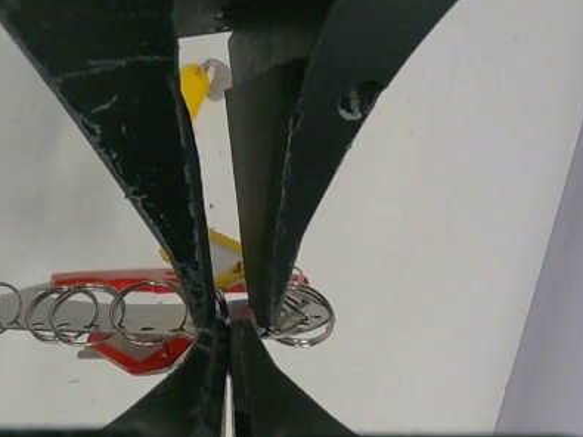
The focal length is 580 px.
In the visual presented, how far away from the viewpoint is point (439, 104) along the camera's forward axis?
528 mm

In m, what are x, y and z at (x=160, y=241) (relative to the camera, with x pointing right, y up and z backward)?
(-0.028, -0.005, -0.119)

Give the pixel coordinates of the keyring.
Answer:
(56, 309)

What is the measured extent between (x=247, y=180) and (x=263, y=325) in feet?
0.132

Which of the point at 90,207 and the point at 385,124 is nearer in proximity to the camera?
the point at 90,207

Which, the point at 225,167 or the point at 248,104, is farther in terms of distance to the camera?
the point at 225,167

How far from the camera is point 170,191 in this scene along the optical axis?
4.23 inches

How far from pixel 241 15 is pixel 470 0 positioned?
465 millimetres

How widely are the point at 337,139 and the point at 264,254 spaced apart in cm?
3.6

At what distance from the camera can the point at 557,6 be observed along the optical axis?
63.4 cm

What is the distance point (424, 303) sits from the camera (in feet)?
1.822

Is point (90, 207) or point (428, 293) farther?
point (428, 293)

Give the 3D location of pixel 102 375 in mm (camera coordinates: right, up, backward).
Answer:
(-119, -99, -347)

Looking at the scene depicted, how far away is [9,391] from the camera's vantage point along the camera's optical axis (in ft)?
1.016

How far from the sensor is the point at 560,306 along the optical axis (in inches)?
27.50

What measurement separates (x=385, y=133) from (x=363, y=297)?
13.8cm

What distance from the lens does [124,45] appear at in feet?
0.243

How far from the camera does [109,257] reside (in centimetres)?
34.1
